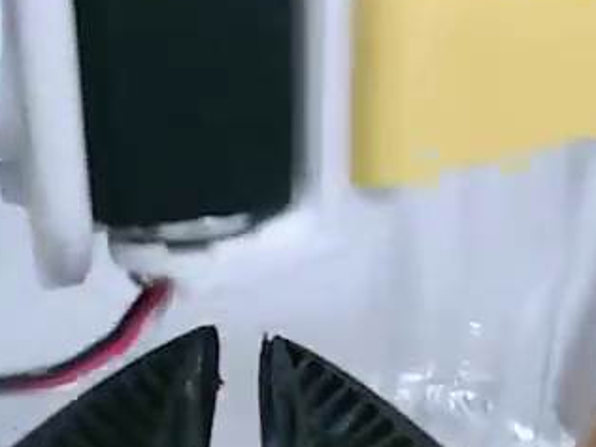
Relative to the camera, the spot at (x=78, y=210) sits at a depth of 113 mm.
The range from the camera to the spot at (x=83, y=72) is 106 mm.
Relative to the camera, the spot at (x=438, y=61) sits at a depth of 112 mm.
